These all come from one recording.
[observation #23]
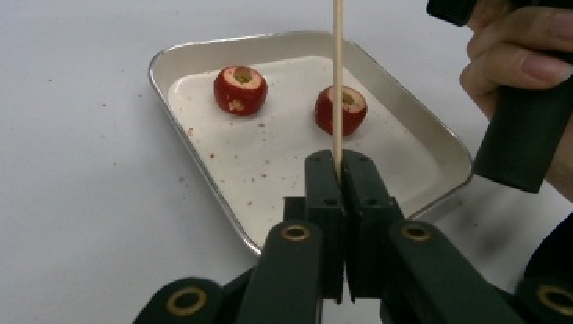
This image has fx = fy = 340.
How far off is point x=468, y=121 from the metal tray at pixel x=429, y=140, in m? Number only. 0.066
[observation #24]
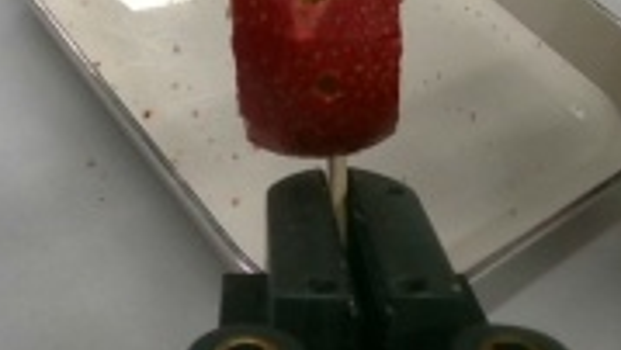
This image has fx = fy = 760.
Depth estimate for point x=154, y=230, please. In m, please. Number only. 0.164
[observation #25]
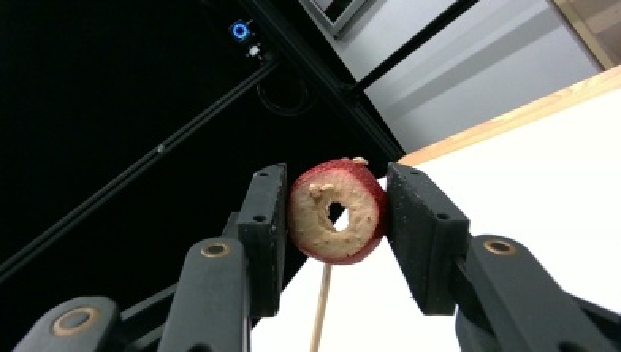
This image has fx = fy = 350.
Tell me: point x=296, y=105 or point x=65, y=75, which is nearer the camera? point x=65, y=75
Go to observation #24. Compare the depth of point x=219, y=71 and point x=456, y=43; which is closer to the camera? point x=219, y=71
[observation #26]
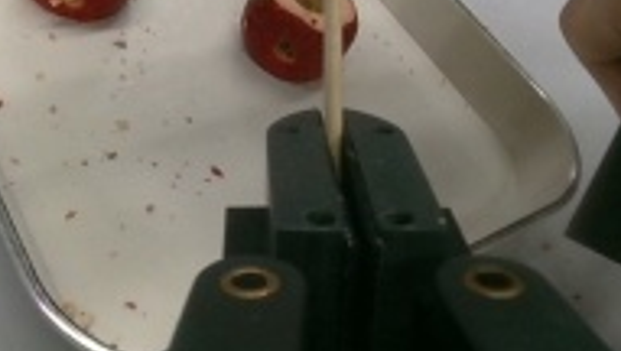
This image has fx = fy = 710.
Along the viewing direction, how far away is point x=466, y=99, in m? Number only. 0.217
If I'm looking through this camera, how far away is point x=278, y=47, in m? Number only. 0.182
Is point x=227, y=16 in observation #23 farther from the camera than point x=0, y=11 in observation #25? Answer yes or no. No.
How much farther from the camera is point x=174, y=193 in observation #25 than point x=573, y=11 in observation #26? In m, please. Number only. 1.078
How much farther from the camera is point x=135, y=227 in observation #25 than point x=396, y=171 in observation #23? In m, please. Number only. 0.925
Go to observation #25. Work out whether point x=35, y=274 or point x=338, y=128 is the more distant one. point x=338, y=128
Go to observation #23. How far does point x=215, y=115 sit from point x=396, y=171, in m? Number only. 0.109
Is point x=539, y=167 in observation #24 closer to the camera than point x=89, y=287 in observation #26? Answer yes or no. No.
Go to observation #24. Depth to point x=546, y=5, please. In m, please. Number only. 0.242
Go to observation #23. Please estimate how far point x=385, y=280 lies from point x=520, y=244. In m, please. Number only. 0.160
